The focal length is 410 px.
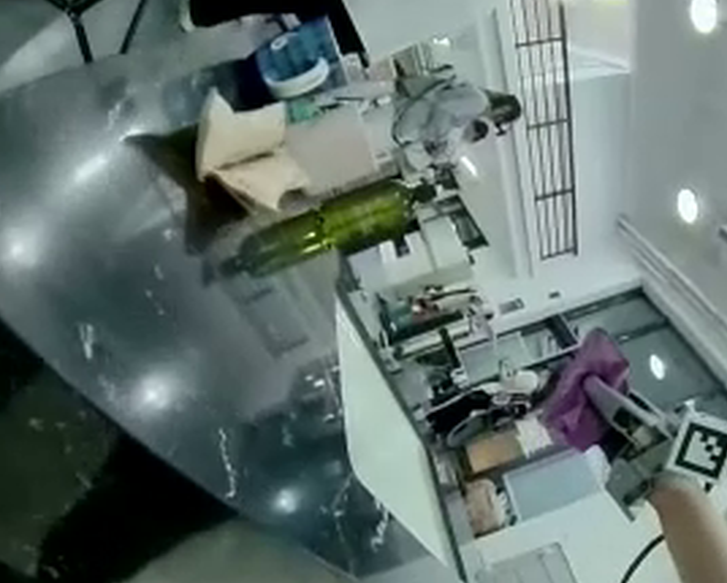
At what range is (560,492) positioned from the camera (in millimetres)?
4264

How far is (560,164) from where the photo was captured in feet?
20.261

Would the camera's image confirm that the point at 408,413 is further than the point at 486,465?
No

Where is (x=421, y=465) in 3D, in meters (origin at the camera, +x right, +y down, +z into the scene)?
(0.096, 0.312, 0.699)

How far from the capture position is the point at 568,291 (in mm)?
6447

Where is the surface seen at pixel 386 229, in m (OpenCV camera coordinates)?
(0.028, -0.081, 0.555)

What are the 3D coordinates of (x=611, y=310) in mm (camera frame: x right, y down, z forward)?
(4116, 153, 6154)

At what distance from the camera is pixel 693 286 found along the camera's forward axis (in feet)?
16.657

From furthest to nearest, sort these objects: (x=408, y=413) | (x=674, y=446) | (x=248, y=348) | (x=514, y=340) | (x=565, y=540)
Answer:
1. (x=514, y=340)
2. (x=565, y=540)
3. (x=408, y=413)
4. (x=674, y=446)
5. (x=248, y=348)

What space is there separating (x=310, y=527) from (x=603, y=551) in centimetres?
475.4

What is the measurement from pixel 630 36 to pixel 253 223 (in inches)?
275.37

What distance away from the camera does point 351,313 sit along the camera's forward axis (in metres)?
0.606

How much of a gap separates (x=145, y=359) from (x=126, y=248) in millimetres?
44

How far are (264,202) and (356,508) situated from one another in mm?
214

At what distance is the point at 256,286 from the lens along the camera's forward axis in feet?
0.916

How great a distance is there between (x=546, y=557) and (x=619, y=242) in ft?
19.151

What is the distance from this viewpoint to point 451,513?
0.684 m

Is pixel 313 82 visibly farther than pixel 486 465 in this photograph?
No

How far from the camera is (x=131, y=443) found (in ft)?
0.409

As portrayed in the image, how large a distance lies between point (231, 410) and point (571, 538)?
4818mm

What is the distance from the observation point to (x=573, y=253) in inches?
275.70

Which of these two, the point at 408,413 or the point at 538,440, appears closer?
the point at 408,413

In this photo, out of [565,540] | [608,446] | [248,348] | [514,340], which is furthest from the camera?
[514,340]
